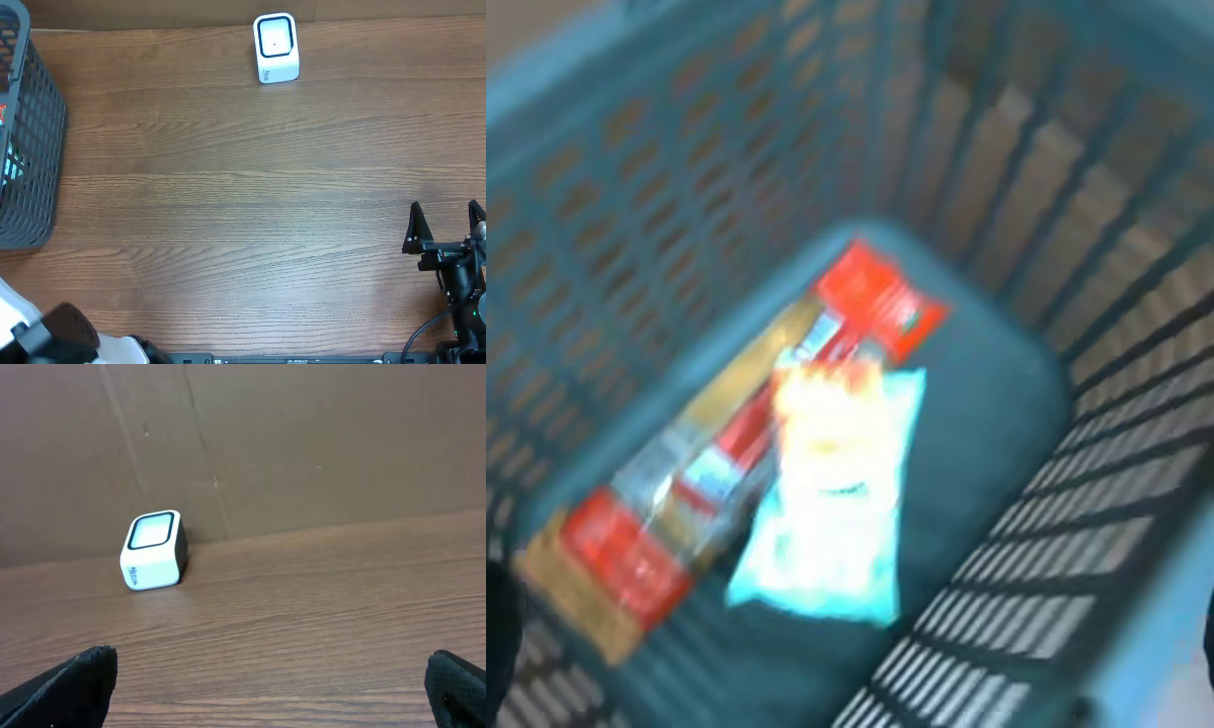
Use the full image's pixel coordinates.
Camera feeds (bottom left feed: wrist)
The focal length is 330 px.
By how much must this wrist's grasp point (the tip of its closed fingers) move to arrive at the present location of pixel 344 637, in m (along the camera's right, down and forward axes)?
(0.102, 0.065, 0.252)

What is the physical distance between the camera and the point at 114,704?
339mm

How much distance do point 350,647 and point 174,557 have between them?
0.30 metres

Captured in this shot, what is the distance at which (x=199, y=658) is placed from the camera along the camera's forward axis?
37.1cm

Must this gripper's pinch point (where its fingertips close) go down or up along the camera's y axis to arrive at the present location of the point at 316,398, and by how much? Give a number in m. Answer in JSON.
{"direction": "up", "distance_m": 0.274}

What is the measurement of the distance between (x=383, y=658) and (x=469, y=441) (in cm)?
41.1

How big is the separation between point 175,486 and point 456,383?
49.8cm

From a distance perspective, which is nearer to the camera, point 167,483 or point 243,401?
point 243,401

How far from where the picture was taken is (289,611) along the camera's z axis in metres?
0.41

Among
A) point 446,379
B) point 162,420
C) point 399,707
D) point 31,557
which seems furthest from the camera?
point 31,557

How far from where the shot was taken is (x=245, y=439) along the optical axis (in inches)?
22.42

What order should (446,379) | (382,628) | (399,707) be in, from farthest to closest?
(446,379) > (382,628) > (399,707)

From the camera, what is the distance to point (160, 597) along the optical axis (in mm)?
514

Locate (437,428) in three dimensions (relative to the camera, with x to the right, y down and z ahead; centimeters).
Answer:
(31.5, -19.1, 50.2)

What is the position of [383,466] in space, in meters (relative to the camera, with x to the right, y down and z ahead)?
(0.241, -0.137, 0.544)

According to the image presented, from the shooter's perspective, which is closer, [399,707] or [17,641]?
[399,707]

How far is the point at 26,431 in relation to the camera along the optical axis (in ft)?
2.10

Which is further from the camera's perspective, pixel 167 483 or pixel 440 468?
pixel 167 483

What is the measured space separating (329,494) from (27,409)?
566 mm

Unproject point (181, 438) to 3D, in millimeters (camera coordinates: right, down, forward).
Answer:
(-107, -191, 590)

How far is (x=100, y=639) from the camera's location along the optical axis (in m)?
0.45

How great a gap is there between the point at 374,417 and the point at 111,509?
0.52 meters

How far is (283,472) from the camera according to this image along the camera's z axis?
22.88 inches

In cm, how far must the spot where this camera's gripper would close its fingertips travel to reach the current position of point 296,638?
28.4

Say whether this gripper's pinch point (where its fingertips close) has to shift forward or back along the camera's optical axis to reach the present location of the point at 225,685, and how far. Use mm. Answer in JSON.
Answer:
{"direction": "forward", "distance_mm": 234}

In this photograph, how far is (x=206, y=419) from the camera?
567 millimetres

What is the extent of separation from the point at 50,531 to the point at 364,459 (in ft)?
2.16
